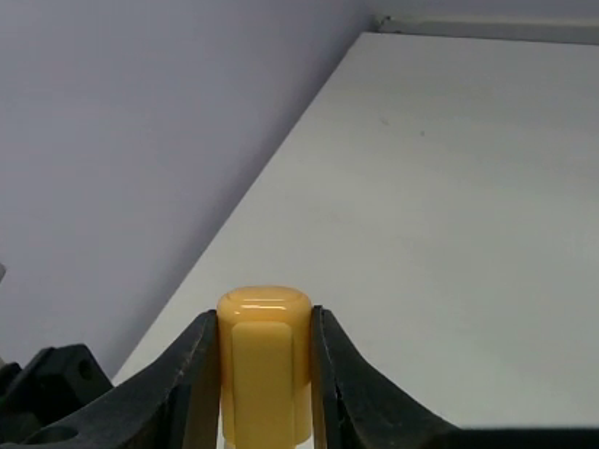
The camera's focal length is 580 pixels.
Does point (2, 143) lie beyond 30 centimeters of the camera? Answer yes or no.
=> yes
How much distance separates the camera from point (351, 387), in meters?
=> 0.093 meters
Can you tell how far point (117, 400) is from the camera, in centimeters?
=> 8.9 centimeters
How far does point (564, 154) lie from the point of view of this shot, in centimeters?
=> 50.8 centimeters
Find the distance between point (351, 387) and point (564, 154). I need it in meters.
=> 0.479 meters
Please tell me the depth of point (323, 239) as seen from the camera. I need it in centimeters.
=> 60.1 centimeters
